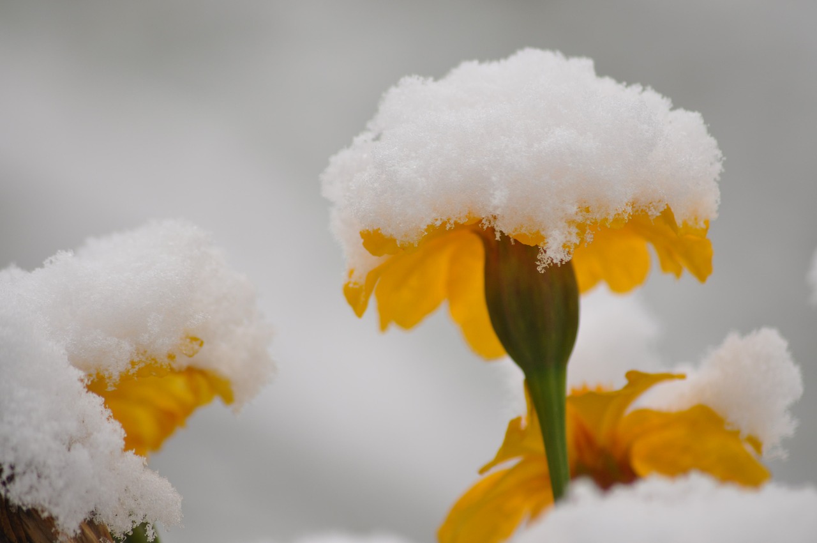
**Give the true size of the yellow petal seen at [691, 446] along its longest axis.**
1.9 cm.

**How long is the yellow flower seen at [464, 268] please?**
4.7 cm.

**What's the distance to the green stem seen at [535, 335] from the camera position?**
12.9 cm.

